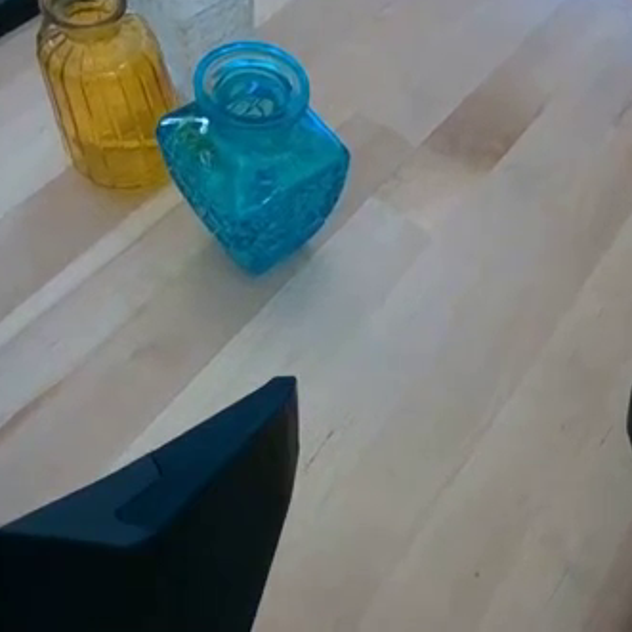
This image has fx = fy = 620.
1. What's the distance from the claw tips to the yellow vase at 98,46 in centimeters? Return JSON.
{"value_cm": 26.6}
2. For alignment with the teal-blue vase at 254,153, what lateral step should the arm take in centimeters? Return JSON. Positive means left.
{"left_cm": 7.6}
3. How much do I need to move up or down, in my own frame, to center the gripper on the teal-blue vase at 254,153 in centimeters? Return JSON. Positive means up.
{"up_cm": 2.1}
4. Determine the axial distance between the fingertips and the teal-blue vase at 254,153. In centimeters, please. Return JSON.
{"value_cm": 17.6}
